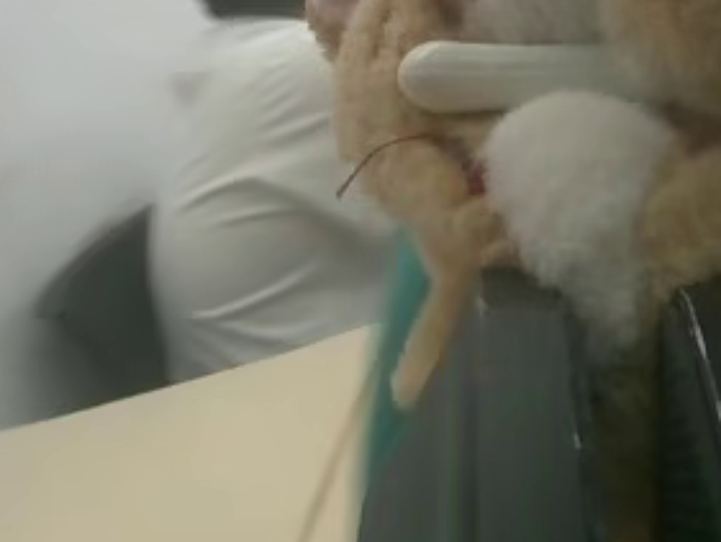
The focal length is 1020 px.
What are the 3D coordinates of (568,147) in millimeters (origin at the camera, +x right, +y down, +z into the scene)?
(19, -11, 90)

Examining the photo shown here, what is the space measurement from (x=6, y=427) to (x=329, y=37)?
0.875 m

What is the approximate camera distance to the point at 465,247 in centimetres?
9.5

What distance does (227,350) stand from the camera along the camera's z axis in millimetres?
1057

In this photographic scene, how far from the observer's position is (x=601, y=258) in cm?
8.5

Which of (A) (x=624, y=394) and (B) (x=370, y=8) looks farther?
(B) (x=370, y=8)

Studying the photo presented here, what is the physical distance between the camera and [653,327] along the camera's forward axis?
0.083 m

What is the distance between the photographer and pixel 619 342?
83 mm

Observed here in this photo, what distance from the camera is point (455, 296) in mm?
96

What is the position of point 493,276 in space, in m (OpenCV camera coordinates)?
(0.012, 0.000, 0.087)

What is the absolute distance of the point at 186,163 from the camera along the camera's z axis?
104.1 centimetres

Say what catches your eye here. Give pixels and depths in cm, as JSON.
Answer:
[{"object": "plush bear charm", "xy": [686, 70], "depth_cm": 8.9}]

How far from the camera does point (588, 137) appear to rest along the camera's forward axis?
0.090m

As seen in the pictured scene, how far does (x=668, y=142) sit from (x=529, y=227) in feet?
0.051

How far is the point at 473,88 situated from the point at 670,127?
2.0cm
